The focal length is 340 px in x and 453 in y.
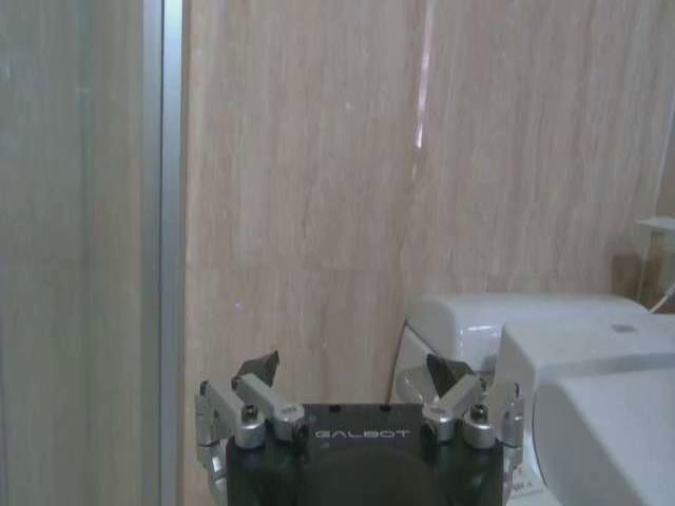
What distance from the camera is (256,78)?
49.4cm

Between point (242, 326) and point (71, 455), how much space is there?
0.248 m

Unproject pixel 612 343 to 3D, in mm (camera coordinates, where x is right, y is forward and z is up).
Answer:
(339, 421, -79)

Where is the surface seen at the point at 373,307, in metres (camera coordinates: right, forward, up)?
(0.058, 0.598, -0.064)

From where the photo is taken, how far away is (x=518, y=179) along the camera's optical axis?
26.33 inches

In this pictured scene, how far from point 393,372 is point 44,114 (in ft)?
1.897

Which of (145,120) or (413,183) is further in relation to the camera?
(413,183)

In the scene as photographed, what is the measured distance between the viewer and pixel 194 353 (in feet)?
1.689

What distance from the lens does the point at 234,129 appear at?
19.44 inches

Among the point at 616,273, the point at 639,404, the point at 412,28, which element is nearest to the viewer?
the point at 639,404

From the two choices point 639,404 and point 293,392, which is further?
point 293,392

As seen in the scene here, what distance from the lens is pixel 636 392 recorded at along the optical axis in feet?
1.157

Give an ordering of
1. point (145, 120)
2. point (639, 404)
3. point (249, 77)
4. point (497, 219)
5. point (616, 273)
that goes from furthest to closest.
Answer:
point (616, 273), point (497, 219), point (249, 77), point (145, 120), point (639, 404)

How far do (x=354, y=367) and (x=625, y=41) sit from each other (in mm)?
769

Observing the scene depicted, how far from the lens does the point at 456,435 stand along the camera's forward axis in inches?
5.19

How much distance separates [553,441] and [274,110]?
18.38 inches

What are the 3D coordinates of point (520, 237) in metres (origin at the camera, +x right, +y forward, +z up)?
(0.364, 0.688, 0.032)

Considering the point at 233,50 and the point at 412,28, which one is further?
the point at 412,28

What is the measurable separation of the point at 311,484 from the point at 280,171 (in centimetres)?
44.2

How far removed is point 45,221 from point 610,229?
1.038 metres

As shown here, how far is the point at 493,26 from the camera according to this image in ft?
1.993

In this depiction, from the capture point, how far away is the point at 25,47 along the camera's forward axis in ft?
1.292

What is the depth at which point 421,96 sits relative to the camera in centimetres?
58.0
